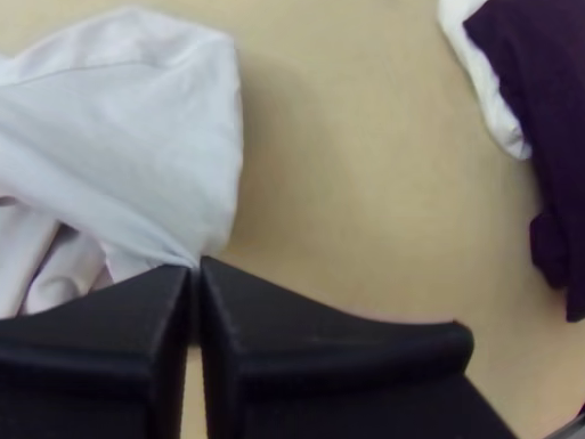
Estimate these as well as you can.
Input: How far is point (x=502, y=349) from me, looking through this camera, in m? Reply in plain English.
Output: I'd estimate 0.228 metres.
Input: Could you estimate how far point (x=256, y=254) is from the camera, in m? Reply in plain English.
Output: Maybe 0.221 metres.
Input: Is point (x=469, y=99) nearer the camera than point (x=322, y=221), or is it the reverse? Reply in plain English.
Output: That's point (x=322, y=221).
Input: checking depth order, point (x=391, y=74) or point (x=10, y=391) nearer the camera? Reply in plain English.
Output: Point (x=10, y=391) is nearer the lens.
Input: Camera distance of point (x=46, y=73), in m? Reply in plain English.
Output: The depth is 0.197 metres.
